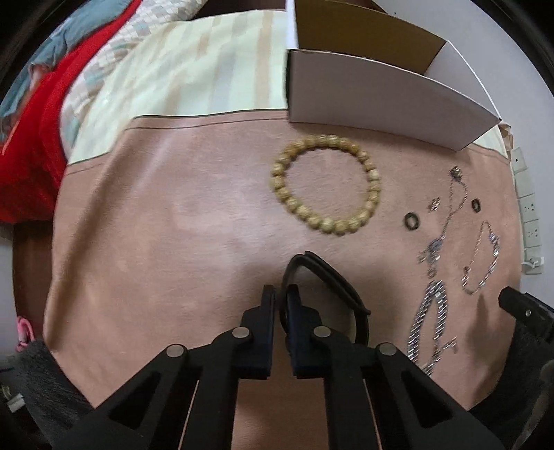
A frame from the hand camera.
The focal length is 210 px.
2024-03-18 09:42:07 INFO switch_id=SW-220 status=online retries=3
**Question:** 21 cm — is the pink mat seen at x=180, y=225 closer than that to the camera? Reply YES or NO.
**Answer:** YES

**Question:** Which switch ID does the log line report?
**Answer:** SW-220

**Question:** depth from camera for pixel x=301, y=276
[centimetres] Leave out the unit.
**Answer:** 13.2

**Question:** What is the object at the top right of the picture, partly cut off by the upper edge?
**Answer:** An open box

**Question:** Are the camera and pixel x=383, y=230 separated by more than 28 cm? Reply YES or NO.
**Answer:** NO

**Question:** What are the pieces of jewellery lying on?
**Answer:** A pinkish-brown cloth or mat

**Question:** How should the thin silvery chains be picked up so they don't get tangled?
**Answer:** Gently, one at a time

